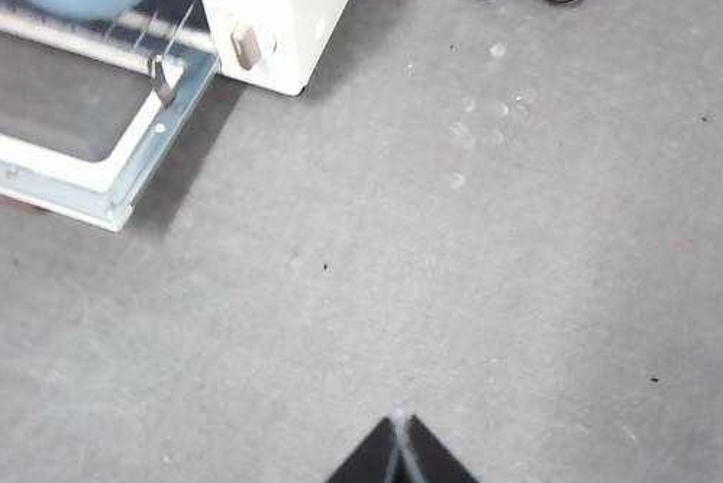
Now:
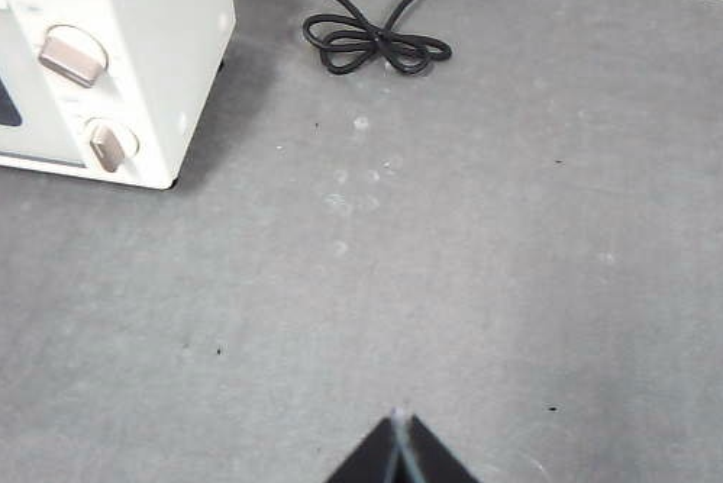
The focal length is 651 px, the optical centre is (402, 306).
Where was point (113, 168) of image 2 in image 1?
[248, 66]
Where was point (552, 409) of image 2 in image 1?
[654, 380]
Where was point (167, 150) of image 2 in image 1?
[303, 55]
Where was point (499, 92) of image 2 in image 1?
[651, 34]
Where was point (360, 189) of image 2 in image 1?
[486, 121]
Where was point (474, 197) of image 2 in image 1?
[606, 146]
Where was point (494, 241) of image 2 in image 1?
[621, 196]
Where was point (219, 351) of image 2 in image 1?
[326, 266]
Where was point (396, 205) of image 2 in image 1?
[522, 143]
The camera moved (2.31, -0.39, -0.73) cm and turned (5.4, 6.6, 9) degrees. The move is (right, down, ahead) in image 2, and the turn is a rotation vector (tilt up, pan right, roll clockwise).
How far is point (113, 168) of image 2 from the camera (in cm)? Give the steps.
Match in image 1: (248, 66)
Lens distortion: small
Without the rotation = (248, 66) rotated by (-5.4, -6.6, -9) degrees = (140, 159)
Disparity in x = 140 - 113 = 27 px
Pixels from centre = 140 - 402 = -262 px
Depth = (focal length * move right - pixels from centre * move ahead) / disparity = (651 * 2.31 - (-262) * (-0.73)) / 27 = (1503.81 - 191.26) / 27 = 1312.55 / 27 = 48.6 cm
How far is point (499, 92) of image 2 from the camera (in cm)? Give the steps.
Match in image 1: (651, 34)
Lens distortion: small
Without the rotation = (651, 34) rotated by (-5.4, -6.6, -9) degrees = (524, 84)
Disparity in x = 524 - 499 = 25 px
Pixels from centre = 524 - 402 = 122 px
Depth = (focal length * move right - pixels from centre * move ahead) / disparity = (651 * 2.31 - 122 * (-0.73)) / 25 = (1503.81 - (-89.06)) / 25 = 1592.87 / 25 = 63.7 cm
